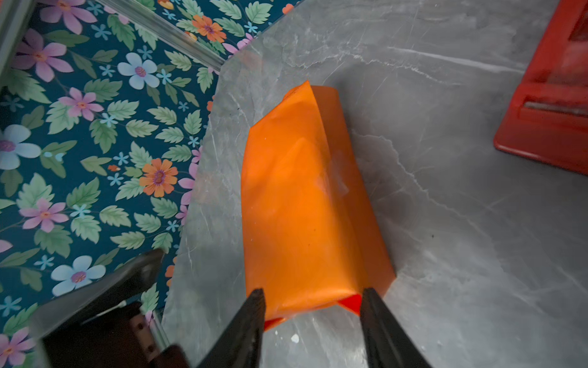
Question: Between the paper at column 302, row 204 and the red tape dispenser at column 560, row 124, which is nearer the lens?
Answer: red tape dispenser

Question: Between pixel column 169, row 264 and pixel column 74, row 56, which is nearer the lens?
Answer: pixel column 74, row 56

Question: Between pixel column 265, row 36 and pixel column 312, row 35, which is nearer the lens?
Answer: pixel column 312, row 35

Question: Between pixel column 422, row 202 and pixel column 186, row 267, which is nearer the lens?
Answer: pixel column 422, row 202

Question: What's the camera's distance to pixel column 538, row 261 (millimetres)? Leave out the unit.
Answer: 128

